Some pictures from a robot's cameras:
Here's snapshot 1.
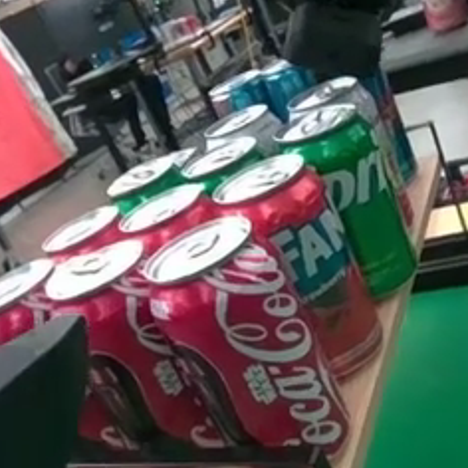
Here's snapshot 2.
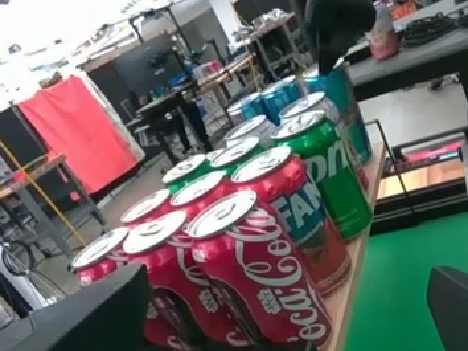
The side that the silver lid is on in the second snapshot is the left.
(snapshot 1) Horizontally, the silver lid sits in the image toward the left.
